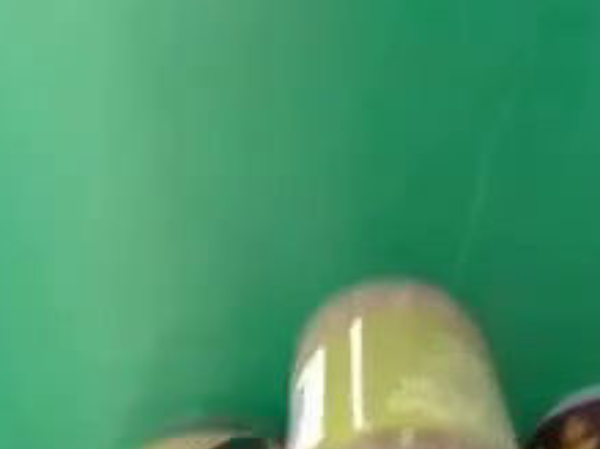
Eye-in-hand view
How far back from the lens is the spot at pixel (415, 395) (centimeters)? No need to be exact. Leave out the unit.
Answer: 15
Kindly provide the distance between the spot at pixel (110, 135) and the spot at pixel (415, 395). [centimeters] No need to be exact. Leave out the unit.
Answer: 9
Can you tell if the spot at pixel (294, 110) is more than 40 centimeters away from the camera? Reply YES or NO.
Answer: NO
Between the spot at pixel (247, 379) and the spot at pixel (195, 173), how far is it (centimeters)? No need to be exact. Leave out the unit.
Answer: 5
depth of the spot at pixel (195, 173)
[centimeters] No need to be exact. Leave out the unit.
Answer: 19
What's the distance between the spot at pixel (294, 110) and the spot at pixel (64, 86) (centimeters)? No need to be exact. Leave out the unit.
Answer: 5
